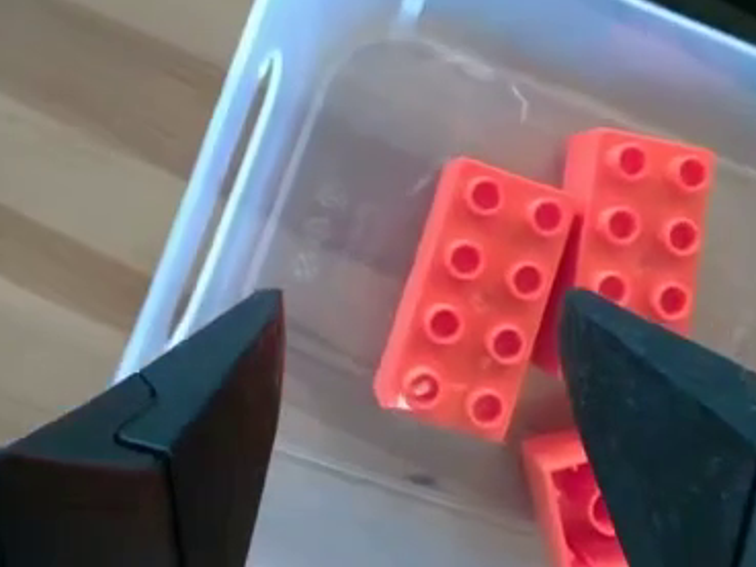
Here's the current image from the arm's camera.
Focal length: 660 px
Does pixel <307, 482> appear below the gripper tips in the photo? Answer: yes
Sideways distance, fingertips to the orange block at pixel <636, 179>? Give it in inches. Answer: right: 2.2 in
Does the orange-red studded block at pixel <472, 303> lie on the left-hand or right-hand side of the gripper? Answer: right
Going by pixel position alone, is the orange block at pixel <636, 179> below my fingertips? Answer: no
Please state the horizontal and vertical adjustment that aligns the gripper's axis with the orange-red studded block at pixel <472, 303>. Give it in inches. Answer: right: 0.6 in, down: 1.0 in
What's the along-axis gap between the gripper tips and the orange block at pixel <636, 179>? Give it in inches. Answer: 2.4 in
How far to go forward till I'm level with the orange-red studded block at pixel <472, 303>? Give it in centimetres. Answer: 4.8 cm
